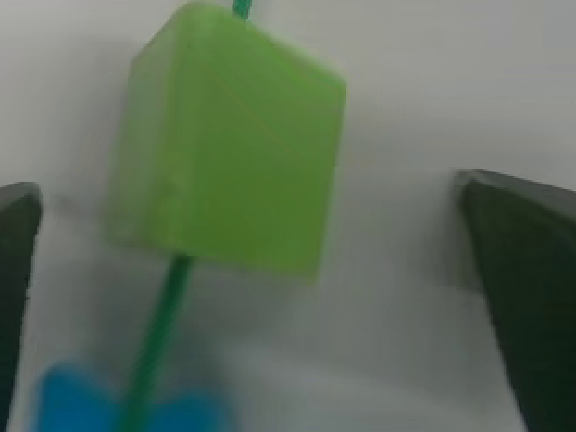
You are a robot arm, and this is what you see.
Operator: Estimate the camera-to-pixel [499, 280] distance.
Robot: about 3.6 in
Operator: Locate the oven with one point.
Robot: I can't answer that: there isn't an oven in the photo.
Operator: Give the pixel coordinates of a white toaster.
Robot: No white toaster in view, so I can't say.
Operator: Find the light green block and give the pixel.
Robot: [228, 141]
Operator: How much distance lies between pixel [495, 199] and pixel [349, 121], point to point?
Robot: about 0.9 in
